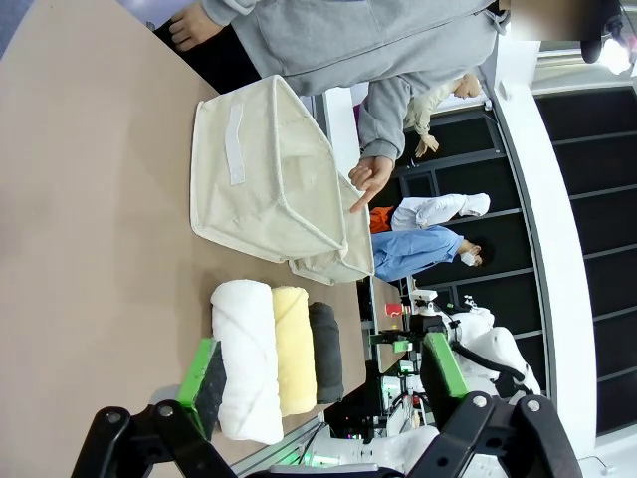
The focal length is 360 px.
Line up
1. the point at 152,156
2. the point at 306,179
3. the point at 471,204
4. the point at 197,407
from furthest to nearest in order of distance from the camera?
the point at 471,204
the point at 306,179
the point at 152,156
the point at 197,407

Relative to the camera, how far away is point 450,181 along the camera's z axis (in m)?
4.161

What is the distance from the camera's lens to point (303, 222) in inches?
18.99

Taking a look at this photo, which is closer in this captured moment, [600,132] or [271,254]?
[271,254]

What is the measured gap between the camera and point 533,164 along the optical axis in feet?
11.557

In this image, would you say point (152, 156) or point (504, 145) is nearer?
point (152, 156)

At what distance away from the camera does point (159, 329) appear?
1.215ft

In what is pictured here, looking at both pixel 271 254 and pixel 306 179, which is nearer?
pixel 271 254

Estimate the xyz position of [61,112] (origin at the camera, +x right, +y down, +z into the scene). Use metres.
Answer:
(-0.251, -0.129, 0.273)

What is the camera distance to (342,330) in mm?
1016

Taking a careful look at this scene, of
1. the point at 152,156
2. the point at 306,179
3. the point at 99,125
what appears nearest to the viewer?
the point at 99,125

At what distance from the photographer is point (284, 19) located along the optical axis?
1.892 feet

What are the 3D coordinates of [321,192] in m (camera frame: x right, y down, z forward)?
(0.008, -0.103, 0.713)

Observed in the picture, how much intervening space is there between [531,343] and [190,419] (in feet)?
13.934

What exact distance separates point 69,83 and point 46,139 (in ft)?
0.239

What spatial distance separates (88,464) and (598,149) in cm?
476.1

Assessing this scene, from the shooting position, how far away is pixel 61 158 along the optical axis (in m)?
0.274

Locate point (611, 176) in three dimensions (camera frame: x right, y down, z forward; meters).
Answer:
(3.376, -0.779, 3.125)

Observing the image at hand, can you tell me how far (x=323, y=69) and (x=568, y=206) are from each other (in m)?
3.782

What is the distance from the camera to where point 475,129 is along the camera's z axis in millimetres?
4101

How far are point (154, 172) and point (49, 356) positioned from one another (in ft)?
0.824

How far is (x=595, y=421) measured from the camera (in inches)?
102.42

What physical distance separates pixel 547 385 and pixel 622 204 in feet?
7.237
